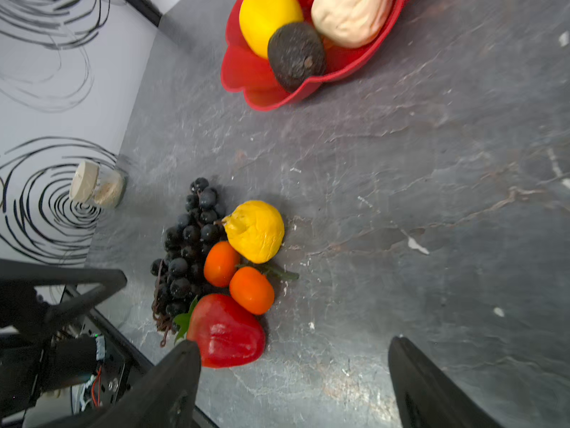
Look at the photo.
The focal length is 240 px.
(1) If the arm carries something sideways from the cream wrinkled fruit at (349, 21) to the yellow lemon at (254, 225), which direction does it move across the picture, left or right? Format: JSON
Solution: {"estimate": "left"}
(2) If you cut the photo vertically between the yellow lemon and the cream wrinkled fruit at (349, 21), would the cream wrinkled fruit at (349, 21) be on the right-hand piece? Format: JSON
Solution: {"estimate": "yes"}
(3) If this photo were turned upside down, which would then appear higher in it: the dark avocado or the yellow lemon? Format: JSON
Solution: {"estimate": "the yellow lemon"}
